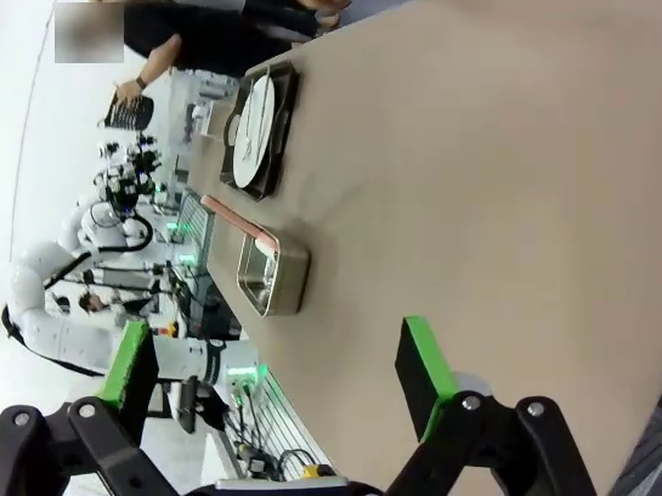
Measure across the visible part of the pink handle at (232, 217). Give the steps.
Physical span ≈ 13.5 cm
Edge pixels: (201, 197), (277, 246)
Span in the image = √((277 - 201)² + (246 - 197)²) = 90 px
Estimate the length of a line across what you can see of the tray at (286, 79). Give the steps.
Physical span ≈ 28.2 cm
Edge pixels: (244, 192), (269, 67)
Span in the image = √((269 - 244)² + (192 - 67)²) = 127 px
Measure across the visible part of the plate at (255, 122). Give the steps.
Physical span ≈ 25.6 cm
Edge pixels: (243, 186), (263, 76)
Span in the image = √((263 - 243)² + (186 - 76)²) = 112 px
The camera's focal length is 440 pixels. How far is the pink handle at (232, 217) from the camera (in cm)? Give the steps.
Distance = focal length · physical span / span in the image = 440 · 13.5 / 90 = 66.0 cm
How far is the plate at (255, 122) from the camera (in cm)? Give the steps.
Distance = focal length · physical span / span in the image = 440 · 25.6 / 112 = 100.6 cm
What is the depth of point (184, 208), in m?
2.988
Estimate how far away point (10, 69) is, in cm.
368.3
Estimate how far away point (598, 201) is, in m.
0.255
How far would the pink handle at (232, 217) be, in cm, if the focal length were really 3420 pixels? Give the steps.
Distance = focal length · physical span / span in the image = 3420 · 13.5 / 90 = 513.0 cm
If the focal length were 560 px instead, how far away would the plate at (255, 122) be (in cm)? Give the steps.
Distance = focal length · physical span / span in the image = 560 · 25.6 / 112 = 128.0 cm
